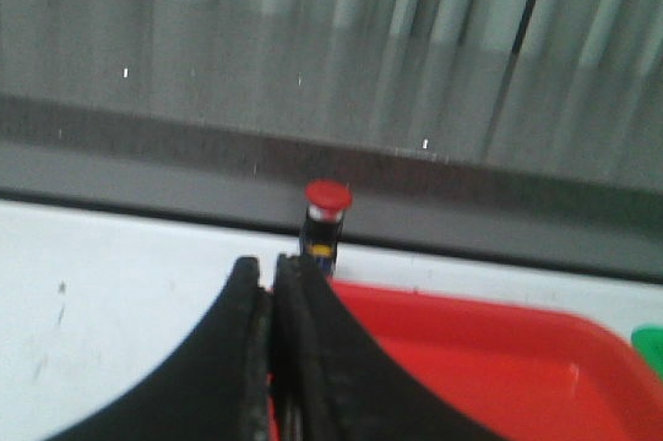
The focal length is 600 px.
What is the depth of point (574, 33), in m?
1.164
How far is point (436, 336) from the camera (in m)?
0.435
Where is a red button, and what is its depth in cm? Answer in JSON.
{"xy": [327, 195], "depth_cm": 47.0}
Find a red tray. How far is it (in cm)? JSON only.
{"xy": [548, 379], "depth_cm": 42.3}
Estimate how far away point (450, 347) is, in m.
0.436
